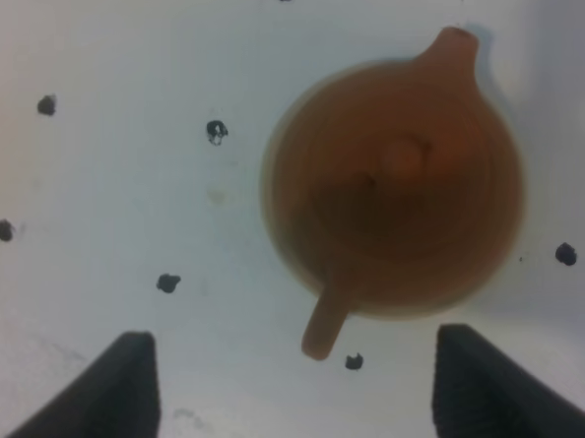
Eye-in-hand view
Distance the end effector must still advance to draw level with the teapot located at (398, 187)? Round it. 3 in
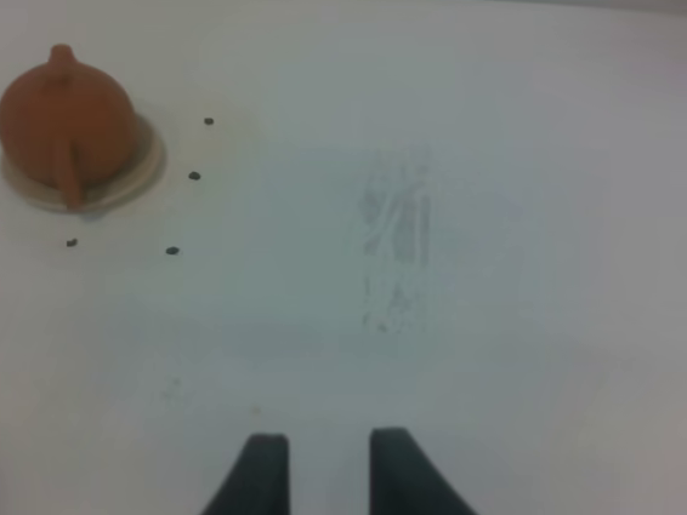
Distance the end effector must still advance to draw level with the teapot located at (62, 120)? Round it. 14 in
